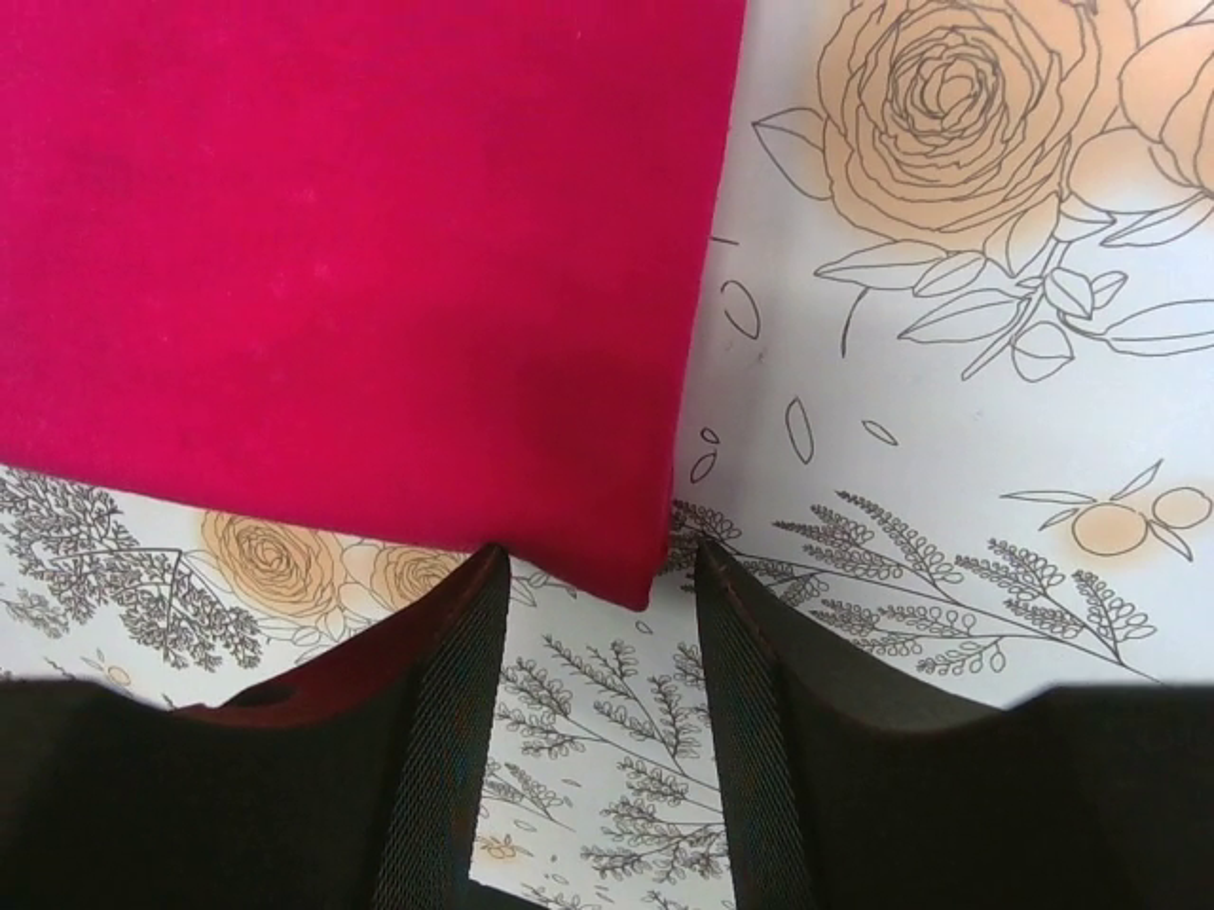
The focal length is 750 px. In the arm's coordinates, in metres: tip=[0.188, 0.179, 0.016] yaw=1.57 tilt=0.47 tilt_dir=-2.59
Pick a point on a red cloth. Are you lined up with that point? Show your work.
Red cloth: pixel (351, 264)
Where the gripper would land: (600, 559)
Error right in the image ≈ -0.042 m
Error up in the image ≈ 0.057 m
Image right, in the arm's axes = (cos(yaw), sin(yaw)) = (cos(1.57), sin(1.57)) = (0.001, 1.000)
Image up, in the arm's axes = (-sin(yaw), cos(yaw)) = (-1.000, 0.001)
Move = error right * image right + error up * image up = -0.042 * (0.001, 1.000) + 0.057 * (-1.000, 0.001) = (-0.057, -0.042) m
Target = tip + move = (0.188, 0.179) + (-0.057, -0.042) = (0.131, 0.137) m
Distance to move = sqrt((-0.057)^2 + (-0.042)^2) = 0.071 m
Lined up (within 0.02 m)? 0.071 >= 0.02, so no
